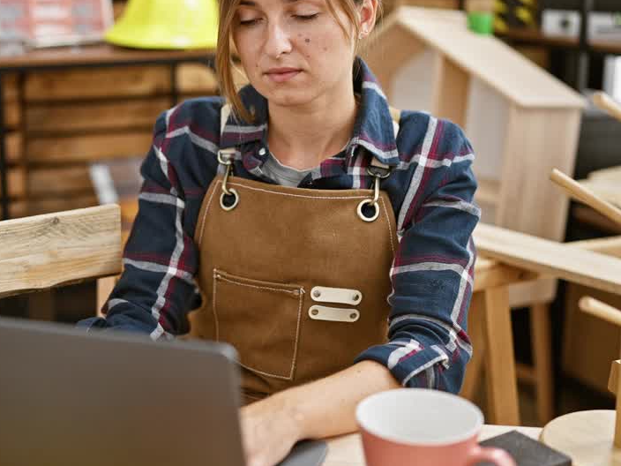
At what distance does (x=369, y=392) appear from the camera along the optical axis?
120 cm

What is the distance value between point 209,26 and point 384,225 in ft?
6.94

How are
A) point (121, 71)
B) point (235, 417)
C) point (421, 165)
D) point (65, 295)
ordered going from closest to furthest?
point (235, 417) < point (421, 165) < point (65, 295) < point (121, 71)

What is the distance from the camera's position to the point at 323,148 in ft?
5.12

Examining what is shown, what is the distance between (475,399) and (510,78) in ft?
3.53

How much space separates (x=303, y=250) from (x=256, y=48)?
12.2 inches

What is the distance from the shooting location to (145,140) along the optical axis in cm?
430

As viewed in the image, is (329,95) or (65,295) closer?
(329,95)

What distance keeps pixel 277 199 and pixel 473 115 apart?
166 cm

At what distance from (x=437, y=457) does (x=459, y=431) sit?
6 cm

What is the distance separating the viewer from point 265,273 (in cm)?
152

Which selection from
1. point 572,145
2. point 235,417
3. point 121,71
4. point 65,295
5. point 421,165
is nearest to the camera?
point 235,417

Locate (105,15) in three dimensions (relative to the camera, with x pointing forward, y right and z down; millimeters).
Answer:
(3905, -828, -879)

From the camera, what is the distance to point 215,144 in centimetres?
158

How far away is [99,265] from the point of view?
4.88ft

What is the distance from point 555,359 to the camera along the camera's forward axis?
328 cm

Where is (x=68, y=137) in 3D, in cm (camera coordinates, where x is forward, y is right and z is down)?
(414, -104, -41)

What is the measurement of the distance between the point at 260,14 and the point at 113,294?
0.47 meters

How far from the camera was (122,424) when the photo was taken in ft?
2.49

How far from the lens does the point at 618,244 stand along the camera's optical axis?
2306mm

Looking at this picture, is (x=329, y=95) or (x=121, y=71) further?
(x=121, y=71)

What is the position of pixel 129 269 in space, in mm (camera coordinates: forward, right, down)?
(1484, -276, 56)

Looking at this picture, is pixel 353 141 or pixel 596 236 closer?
pixel 353 141
